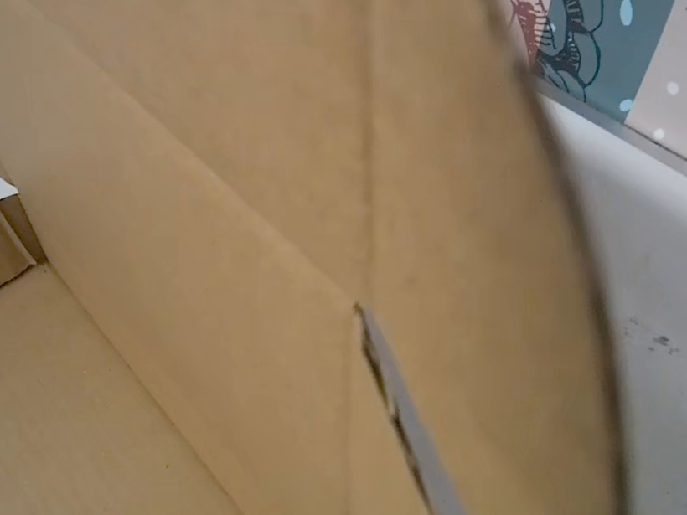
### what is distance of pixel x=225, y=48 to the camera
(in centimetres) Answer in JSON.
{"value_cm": 7.3}

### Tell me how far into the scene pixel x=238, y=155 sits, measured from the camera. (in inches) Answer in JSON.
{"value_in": 3.3}

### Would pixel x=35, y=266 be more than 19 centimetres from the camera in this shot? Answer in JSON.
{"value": true}

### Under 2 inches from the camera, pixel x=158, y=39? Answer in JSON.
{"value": false}

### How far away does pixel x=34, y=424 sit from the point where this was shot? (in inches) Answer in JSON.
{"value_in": 11.6}

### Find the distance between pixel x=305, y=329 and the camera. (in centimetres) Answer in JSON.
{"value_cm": 9.6}

